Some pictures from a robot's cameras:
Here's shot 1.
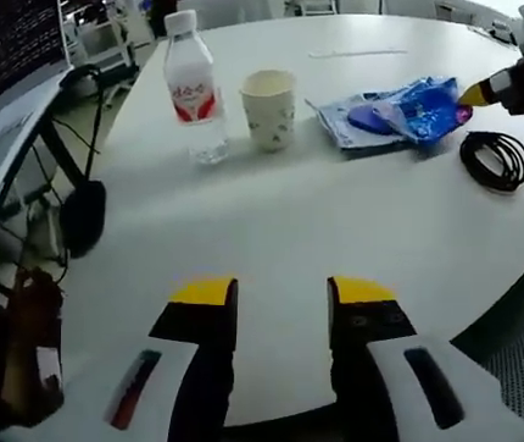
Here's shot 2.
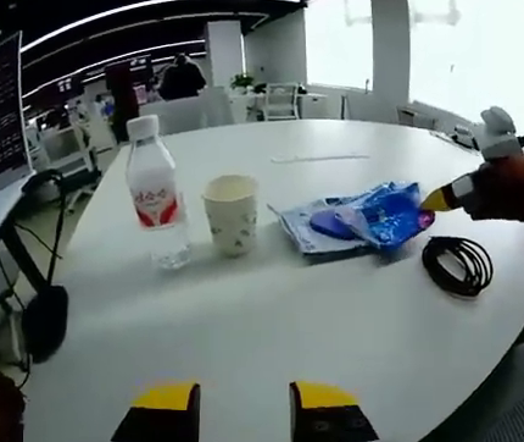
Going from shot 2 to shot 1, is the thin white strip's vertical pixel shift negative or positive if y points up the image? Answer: positive
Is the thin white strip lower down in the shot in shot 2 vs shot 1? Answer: yes
